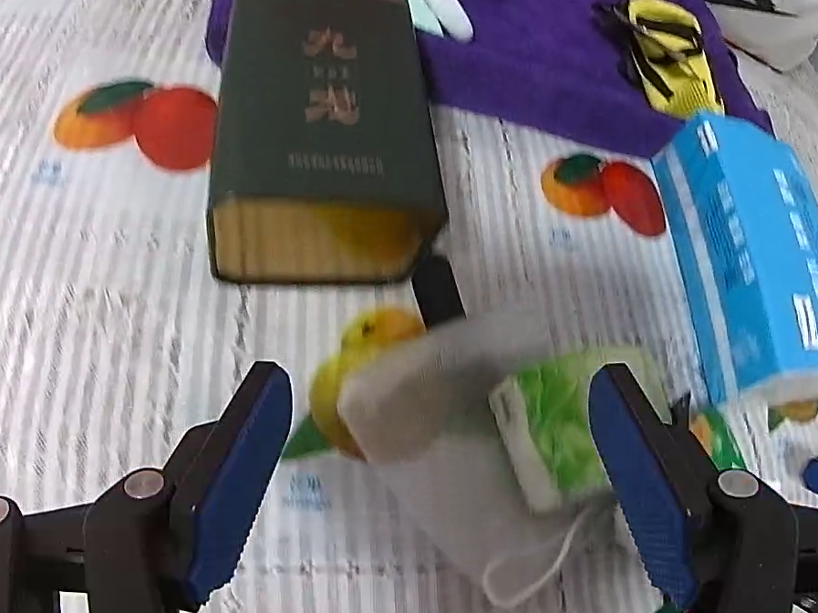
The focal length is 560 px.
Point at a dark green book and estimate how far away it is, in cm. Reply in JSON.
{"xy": [318, 134], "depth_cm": 18.2}
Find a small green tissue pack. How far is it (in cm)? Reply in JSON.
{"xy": [564, 421], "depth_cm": 19.5}
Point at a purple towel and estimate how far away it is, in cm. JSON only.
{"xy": [542, 70], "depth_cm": 28.7}
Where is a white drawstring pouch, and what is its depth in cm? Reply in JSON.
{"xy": [496, 508], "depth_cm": 19.5}
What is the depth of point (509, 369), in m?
0.22
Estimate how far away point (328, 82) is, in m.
0.20
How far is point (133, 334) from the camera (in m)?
0.19
